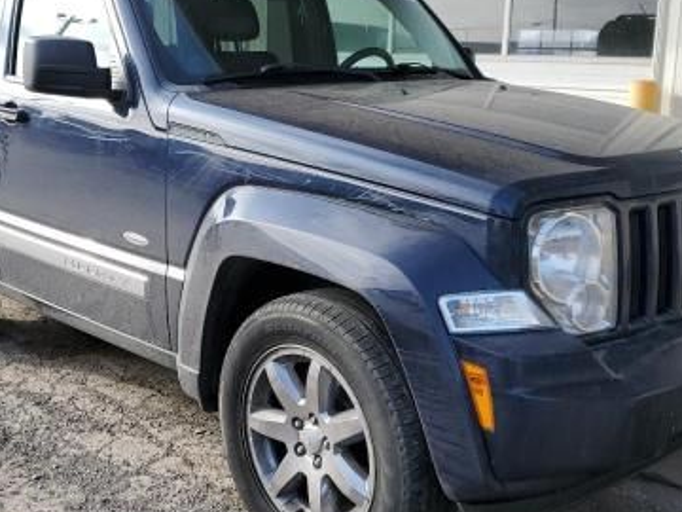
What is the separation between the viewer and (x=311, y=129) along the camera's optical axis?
297 centimetres

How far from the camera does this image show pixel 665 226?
2857 millimetres

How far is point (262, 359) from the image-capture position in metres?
3.05

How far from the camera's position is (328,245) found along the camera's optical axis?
2766mm

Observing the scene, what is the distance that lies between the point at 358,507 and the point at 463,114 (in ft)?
4.23

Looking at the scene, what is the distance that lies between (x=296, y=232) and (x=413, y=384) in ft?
1.92

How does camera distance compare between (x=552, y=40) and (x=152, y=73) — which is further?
(x=552, y=40)

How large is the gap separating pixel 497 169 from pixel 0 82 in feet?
8.14

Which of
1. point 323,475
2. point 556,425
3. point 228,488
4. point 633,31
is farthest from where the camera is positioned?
point 633,31

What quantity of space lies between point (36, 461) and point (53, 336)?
1652mm

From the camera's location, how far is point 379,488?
108 inches

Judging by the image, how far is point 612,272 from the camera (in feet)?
8.70

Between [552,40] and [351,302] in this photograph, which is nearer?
[351,302]

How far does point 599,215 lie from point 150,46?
175cm

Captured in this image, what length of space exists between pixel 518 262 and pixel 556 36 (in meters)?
5.97

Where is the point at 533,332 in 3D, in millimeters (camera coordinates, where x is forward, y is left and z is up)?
(2496, -487, -195)

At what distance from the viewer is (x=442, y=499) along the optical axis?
2748 mm

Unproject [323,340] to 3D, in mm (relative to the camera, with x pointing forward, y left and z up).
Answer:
(2797, 52, -240)

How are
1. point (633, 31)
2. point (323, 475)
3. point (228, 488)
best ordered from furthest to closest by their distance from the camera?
point (633, 31) > point (228, 488) > point (323, 475)

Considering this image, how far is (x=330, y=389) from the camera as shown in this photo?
2.91 meters

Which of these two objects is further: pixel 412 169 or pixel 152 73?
pixel 152 73

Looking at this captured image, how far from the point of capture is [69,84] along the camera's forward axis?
3.37 m

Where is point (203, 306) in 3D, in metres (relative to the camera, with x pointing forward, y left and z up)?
(3.23, 0.45, -0.17)
